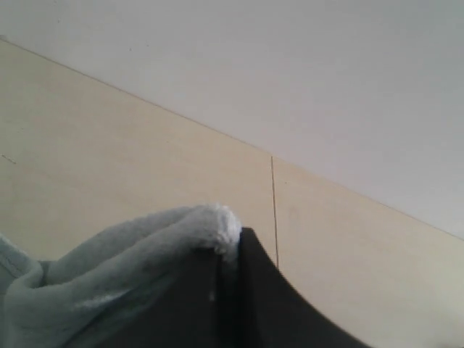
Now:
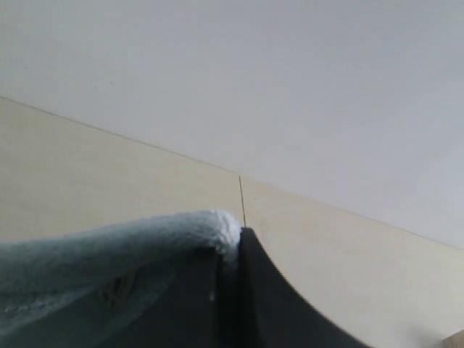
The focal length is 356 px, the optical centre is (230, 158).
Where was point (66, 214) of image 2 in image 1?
[94, 189]
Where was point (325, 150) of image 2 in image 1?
[368, 139]
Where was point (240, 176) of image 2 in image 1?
[272, 157]
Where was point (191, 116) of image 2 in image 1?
[229, 90]
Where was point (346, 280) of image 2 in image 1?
[372, 277]
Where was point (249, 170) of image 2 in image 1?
[282, 152]
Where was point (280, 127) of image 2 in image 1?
[324, 111]
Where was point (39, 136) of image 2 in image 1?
[68, 99]
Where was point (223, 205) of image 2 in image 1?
[253, 188]
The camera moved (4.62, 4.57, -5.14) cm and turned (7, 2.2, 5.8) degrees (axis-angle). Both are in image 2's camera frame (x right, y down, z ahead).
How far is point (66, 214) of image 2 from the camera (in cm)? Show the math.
Same point in image 1: (94, 189)
Lens distortion: small
Corrected for the turn = (94, 189) rotated by (-7, -2.2, -5.8) degrees = (81, 249)
Disparity in y = 249 − 214 = 35 px
Pixels from centre = 249 − 158 = 91 px
Depth = (focal length × move down − pixels from centre × move ahead) / disparity = (356 × 4.57 − 91 × (-5.14)) / 35 = (1626.92 − (-467.74)) / 35 = 2094.66 / 35 = 59.8 cm
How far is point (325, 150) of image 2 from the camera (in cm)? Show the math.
Same point in image 1: (368, 139)
Lens distortion: small
Corrected for the turn = (368, 139) rotated by (-7, -2.2, -5.8) degrees = (352, 169)
Disparity in x = 352 − 325 = 27 px
Pixels from centre = 352 − 230 = 122 px
Depth = (focal length × move right − pixels from centre × move ahead) / disparity = (356 × 4.62 − 122 × (-5.14)) / 27 = (1644.72 − (-627.08)) / 27 = 2271.8 / 27 = 84.1 cm
